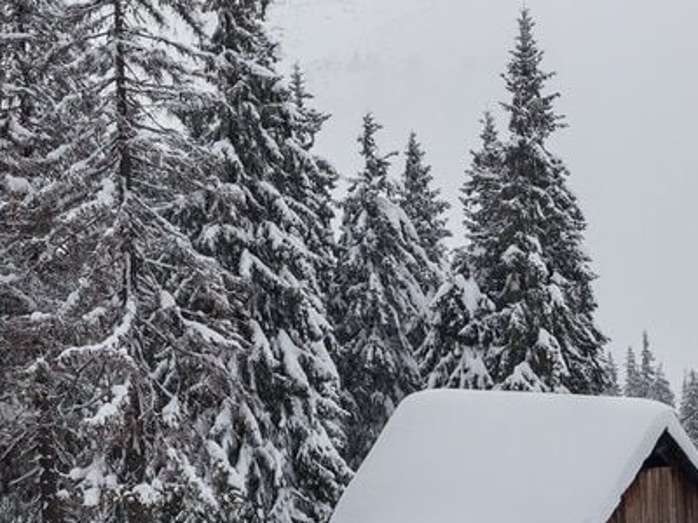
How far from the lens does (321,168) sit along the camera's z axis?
35.9 m

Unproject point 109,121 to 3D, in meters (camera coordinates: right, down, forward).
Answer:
(-4.60, -2.70, 21.91)

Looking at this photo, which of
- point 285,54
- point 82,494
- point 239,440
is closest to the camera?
point 82,494

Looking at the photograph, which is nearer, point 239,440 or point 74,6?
point 74,6

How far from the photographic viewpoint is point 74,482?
23.0 metres

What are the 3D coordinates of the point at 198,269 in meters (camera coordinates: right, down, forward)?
(-2.98, 0.16, 22.75)

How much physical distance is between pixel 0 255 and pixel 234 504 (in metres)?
7.13

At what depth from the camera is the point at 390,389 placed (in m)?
37.7

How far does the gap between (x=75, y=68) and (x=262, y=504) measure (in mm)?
11988

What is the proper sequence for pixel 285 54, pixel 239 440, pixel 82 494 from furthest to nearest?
1. pixel 285 54
2. pixel 239 440
3. pixel 82 494

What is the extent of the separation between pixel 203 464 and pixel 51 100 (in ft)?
29.5

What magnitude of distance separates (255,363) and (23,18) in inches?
390

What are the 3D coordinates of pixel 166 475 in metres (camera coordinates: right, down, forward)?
(-3.45, 4.04, 21.80)

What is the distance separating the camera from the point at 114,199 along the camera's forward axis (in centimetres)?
2172

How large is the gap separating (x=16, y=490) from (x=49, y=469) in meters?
1.30

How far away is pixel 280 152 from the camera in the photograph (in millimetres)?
29185

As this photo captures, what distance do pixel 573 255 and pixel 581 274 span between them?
2.26 feet

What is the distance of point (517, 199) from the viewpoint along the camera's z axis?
34.8 m

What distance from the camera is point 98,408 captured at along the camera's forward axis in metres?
21.4

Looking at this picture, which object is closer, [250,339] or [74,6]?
[74,6]

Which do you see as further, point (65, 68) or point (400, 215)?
point (400, 215)

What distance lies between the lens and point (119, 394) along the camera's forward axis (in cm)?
2118

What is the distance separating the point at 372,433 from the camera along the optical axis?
3751cm
